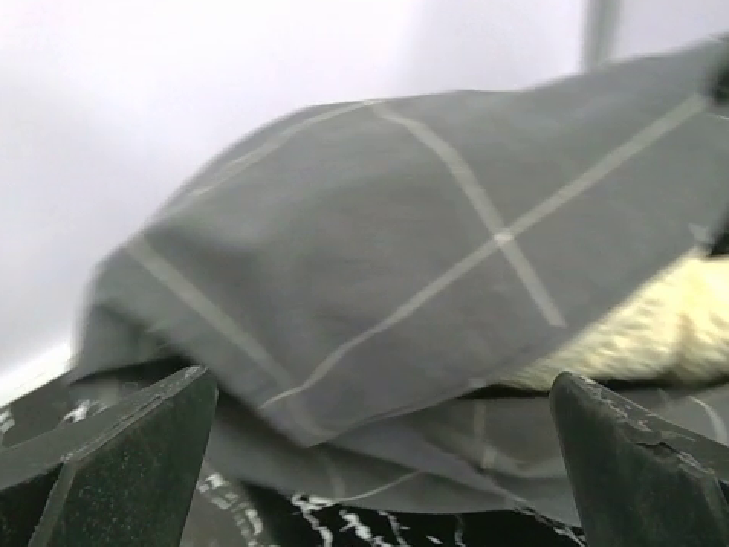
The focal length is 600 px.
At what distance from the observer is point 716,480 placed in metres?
0.078

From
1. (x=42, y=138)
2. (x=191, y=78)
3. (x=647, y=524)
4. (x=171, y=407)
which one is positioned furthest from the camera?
(x=191, y=78)

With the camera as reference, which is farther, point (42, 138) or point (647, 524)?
point (42, 138)

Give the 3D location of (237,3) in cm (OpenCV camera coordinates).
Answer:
(-12.7, -27.2, 62.3)

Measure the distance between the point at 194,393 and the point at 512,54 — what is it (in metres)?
0.863

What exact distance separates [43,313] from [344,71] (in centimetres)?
44.3

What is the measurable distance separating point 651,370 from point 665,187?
0.126 metres

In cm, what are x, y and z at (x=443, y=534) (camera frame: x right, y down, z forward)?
(6.6, 21.8, 48.2)

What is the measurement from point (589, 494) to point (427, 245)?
0.289 ft

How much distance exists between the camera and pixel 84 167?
61.5 cm

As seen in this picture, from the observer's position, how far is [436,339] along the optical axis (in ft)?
0.598

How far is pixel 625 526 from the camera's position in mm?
103

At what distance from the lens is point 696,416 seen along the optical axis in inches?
9.29

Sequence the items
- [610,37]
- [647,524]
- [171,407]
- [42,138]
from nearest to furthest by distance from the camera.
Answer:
1. [647,524]
2. [171,407]
3. [42,138]
4. [610,37]

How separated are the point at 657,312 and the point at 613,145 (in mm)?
105

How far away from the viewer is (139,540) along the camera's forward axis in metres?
0.109

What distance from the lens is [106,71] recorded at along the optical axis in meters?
0.584

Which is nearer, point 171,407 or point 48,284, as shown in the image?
point 171,407

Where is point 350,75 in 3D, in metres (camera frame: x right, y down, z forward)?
(-0.016, -0.239, 0.741)

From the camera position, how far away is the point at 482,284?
18.0cm

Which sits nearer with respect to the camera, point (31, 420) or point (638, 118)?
point (638, 118)

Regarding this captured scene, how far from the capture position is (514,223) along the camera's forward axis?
181mm

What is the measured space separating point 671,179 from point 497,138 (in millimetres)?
55
